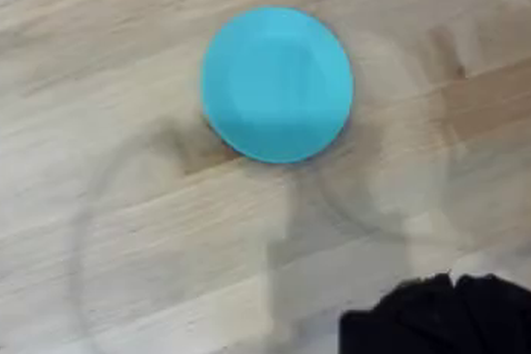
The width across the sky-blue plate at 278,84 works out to 11.5 cm.
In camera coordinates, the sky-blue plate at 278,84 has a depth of 42.6 cm.
